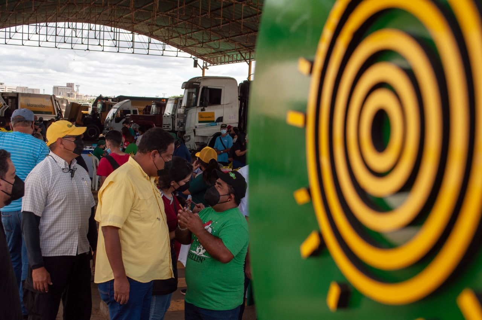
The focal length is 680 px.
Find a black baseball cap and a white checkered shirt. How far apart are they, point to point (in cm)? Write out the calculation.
Black baseball cap: pixel (234, 182), depth ~ 408.2 cm
White checkered shirt: pixel (60, 206), depth ~ 421.2 cm
Difference across the image ~ 109.1 cm
Depth difference = 421.2 - 408.2 = 13.0 cm
Straight-line distance = sqrt(difference across the image**2 + depth difference**2) = sqrt(109.1**2 + 13.0**2) = 109.9 cm
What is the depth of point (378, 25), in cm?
192.1
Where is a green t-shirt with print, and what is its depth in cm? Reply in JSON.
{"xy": [213, 272], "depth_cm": 393.5}
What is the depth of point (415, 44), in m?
1.868
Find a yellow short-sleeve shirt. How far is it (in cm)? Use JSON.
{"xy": [133, 225], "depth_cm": 383.6}
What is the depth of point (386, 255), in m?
1.894
